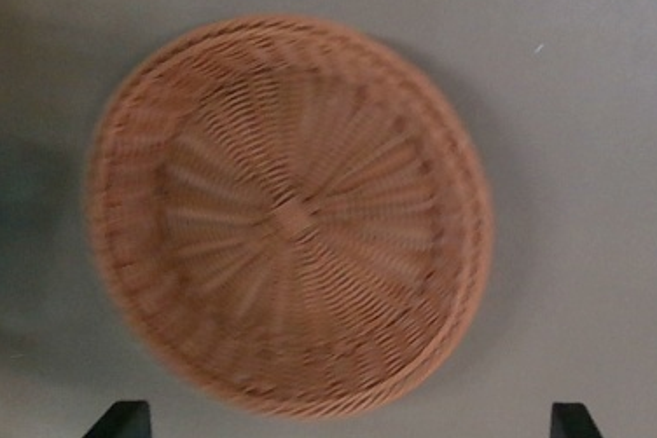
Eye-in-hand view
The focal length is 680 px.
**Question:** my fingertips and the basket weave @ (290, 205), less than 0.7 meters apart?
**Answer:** yep

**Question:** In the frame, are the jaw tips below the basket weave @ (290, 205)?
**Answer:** yep

